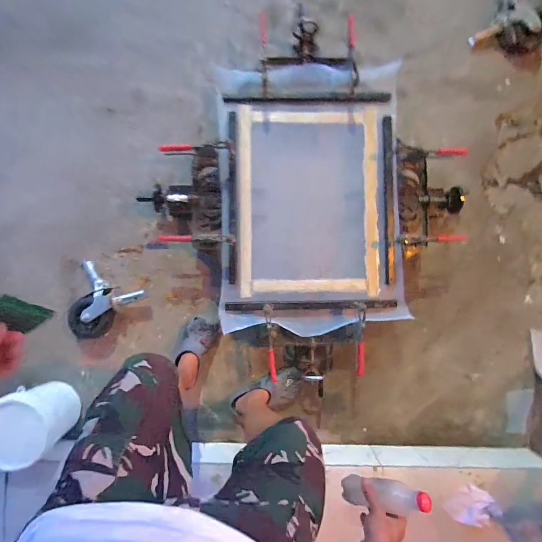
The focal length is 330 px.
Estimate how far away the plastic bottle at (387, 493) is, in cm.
62.7
